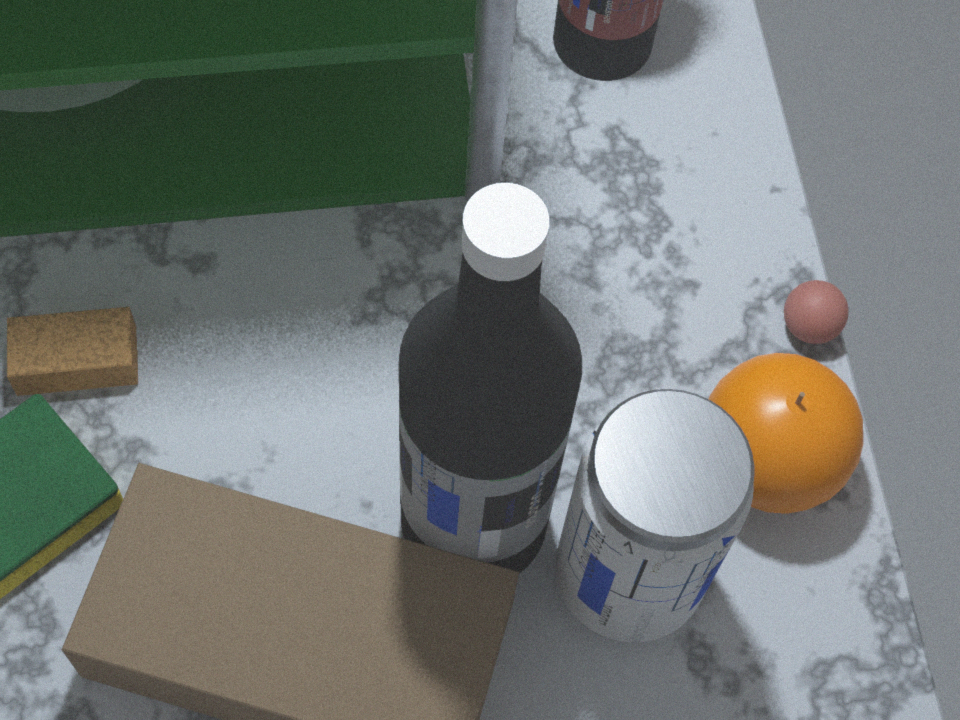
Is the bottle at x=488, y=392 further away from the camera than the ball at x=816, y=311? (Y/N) N
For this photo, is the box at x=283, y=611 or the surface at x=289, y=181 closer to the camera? The box at x=283, y=611
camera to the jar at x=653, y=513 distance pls 67.5 cm
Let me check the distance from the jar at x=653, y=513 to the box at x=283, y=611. 18.9 cm
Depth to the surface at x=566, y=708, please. 78.9 cm
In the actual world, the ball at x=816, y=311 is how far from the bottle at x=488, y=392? 28.9 cm
